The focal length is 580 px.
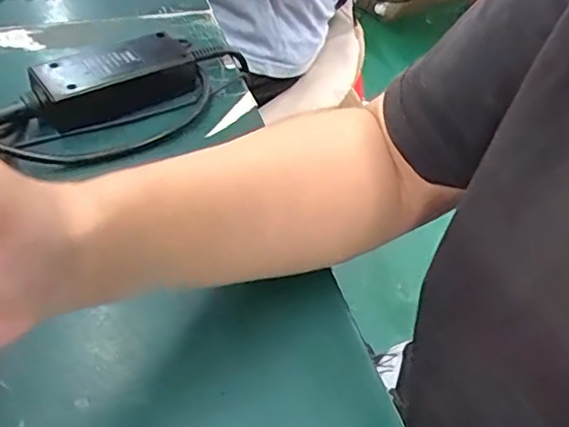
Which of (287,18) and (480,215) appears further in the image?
(287,18)

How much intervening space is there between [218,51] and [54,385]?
0.315m

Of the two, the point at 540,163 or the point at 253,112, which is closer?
the point at 540,163

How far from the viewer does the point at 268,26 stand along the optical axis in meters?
0.846

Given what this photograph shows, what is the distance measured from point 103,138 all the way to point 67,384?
0.186 meters

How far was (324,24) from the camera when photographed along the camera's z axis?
905mm

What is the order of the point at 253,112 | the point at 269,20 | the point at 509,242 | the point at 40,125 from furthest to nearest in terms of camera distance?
the point at 269,20 > the point at 253,112 > the point at 40,125 > the point at 509,242

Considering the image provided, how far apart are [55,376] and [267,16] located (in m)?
0.663

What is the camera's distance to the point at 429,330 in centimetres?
35.7

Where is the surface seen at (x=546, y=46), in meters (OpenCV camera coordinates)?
(0.112, -0.072, 0.255)

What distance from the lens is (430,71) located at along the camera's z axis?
1.057 ft

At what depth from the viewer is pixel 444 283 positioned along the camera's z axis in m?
0.344

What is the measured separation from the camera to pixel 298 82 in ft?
3.033

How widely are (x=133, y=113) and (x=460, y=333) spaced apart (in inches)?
11.10

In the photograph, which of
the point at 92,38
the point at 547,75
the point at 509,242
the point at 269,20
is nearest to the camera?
the point at 547,75

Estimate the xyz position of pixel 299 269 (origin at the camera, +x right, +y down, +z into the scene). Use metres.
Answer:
(0.008, 0.031, 0.325)

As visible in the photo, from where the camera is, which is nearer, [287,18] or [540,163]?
[540,163]

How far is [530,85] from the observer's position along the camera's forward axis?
10.38 inches

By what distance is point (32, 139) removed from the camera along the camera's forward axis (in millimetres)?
407

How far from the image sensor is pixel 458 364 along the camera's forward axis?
0.336 meters

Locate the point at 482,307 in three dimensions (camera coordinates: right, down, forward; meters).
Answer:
(0.107, 0.051, 0.321)

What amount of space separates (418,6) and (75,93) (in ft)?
5.653

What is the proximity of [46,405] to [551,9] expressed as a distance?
30.0 cm
